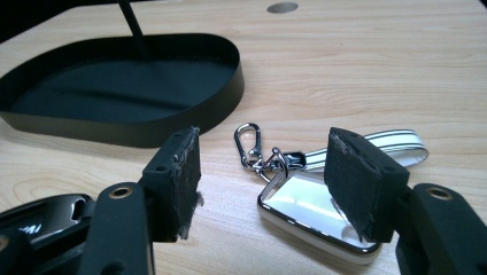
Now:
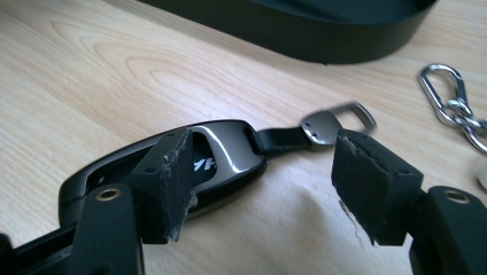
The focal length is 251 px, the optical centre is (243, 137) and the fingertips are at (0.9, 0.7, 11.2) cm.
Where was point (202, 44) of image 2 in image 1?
[77, 156]
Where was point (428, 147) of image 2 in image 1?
[232, 192]
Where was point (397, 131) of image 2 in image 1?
[211, 186]
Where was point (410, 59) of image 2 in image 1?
[233, 123]
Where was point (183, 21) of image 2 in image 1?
[66, 141]
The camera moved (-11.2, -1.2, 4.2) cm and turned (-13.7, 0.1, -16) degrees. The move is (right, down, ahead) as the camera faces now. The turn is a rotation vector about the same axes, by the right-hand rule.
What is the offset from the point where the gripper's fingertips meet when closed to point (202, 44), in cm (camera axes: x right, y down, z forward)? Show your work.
Match in image 1: (77, 156)
Lens distortion: small
Without the rotation = (77, 156) rotated by (13.7, -0.1, 16) degrees = (81, 48)
Shift in x = 81 − 202 = -121 px
Pixels from centre = 81 − 243 = -162 px
Depth = (focal length × move right − pixels from centre × move ahead) / shift = (251 × (-11.2) − (-162) × 4.2) / (-121) = (-2811.2 − (-680.4)) / (-121) = -2130.8 / (-121) = 17.6 cm
Right of the camera = (x − centre x) × depth / focal length = (202 − 243) × 17.6 / 251 = -2.9 cm
Down from the camera = (y − centre y) × depth / focal length = (44 − 137) × 17.6 / 251 = -6.5 cm
From the fingertips = (right, down, depth) − fingertips = (-2.9, -6.5, 17.6) − (0.9, 0.7, 11.2) = (-3.8, -7.2, 6.4) cm
Between the fingers? no
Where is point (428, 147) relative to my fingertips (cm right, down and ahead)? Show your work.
Match in image 1: (232, 192)
Lens distortion: small
Without the rotation = (232, 192) rotated by (13.7, -0.1, 16) degrees = (226, 127)
Shift in x = 226 − 428 = -202 px
Pixels from centre = 226 − 243 = -17 px
Depth = (focal length × move right − pixels from centre × move ahead) / shift = (251 × (-11.2) − (-17) × 4.2) / (-202) = (-2811.2 − (-71.4)) / (-202) = -2739.8 / (-202) = 13.6 cm
Right of the camera ≈ 10.2 cm
Down from the camera ≈ 0.5 cm
From the fingertips = (right, down, depth) − fingertips = (10.2, 0.5, 13.6) − (0.9, 0.7, 11.2) = (9.3, -0.2, 2.4) cm
Between the fingers? no
